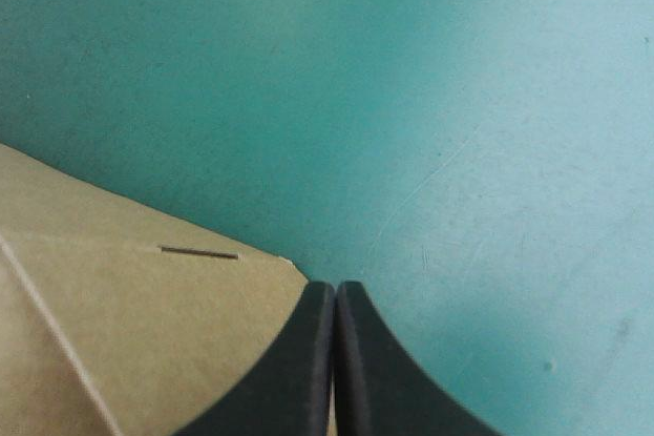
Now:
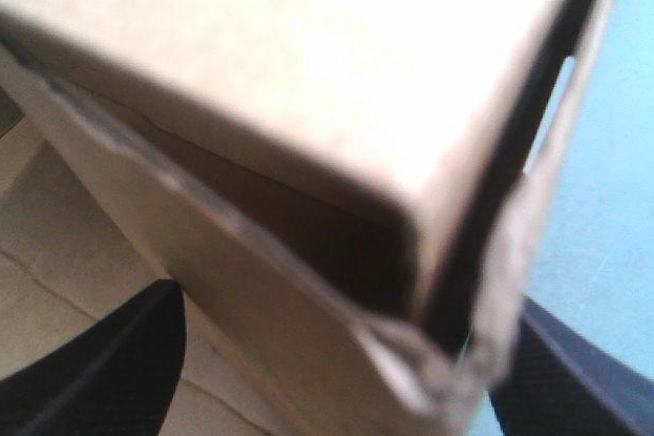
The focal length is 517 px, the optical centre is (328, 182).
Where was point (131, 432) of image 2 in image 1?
on the gripper
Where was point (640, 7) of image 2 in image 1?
out of view
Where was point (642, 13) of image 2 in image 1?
out of view
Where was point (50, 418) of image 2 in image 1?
on the gripper
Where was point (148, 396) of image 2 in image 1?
on the gripper
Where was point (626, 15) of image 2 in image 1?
out of view
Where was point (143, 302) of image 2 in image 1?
on the gripper
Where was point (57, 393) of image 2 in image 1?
on the gripper
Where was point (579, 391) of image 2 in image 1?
on the gripper
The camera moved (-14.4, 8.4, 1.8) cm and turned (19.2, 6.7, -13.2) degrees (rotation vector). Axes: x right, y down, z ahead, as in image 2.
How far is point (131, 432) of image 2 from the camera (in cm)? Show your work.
Match in image 1: it moves with the camera, so can't triangulate
Estimated depth ≈ 9.4 cm
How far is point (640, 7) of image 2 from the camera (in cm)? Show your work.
Match in image 1: out of view, so can't triangulate
Estimated depth ≈ 32.9 cm
